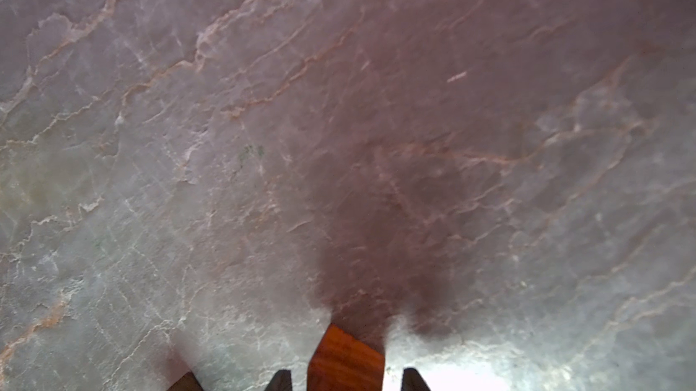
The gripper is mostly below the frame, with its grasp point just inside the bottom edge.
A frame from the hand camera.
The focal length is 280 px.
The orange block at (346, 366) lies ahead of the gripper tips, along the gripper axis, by 0.9 centimeters.
